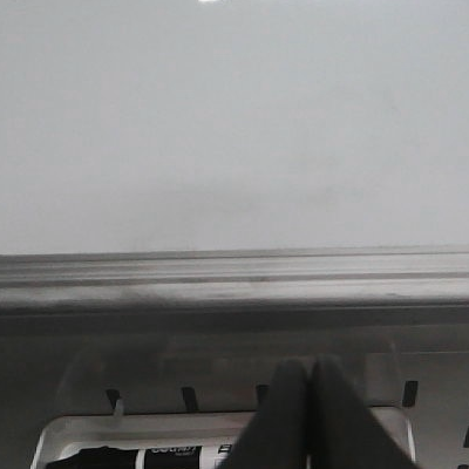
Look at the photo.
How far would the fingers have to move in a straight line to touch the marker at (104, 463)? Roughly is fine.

~0.23 m

